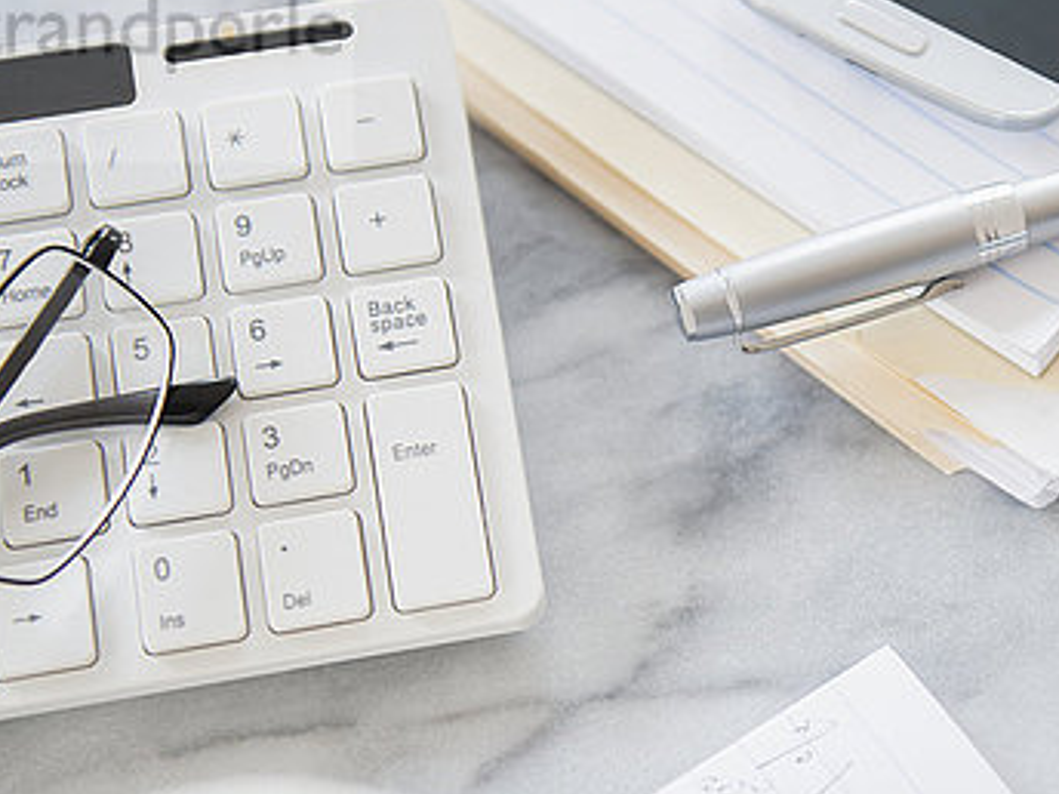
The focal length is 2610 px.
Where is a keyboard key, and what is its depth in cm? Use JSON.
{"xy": [429, 497], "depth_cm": 42.5}
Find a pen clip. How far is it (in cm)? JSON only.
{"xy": [848, 318], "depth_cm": 44.3}
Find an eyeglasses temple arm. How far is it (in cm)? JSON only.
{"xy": [38, 330], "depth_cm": 42.9}
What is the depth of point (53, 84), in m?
0.448
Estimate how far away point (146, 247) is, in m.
0.438
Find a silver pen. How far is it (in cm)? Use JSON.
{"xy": [998, 226], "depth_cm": 43.4}
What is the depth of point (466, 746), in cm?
43.0
